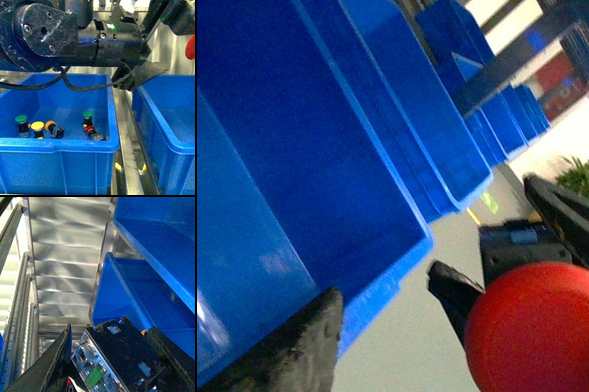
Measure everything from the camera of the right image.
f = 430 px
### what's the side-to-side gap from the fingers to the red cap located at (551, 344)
right by 0.014 m

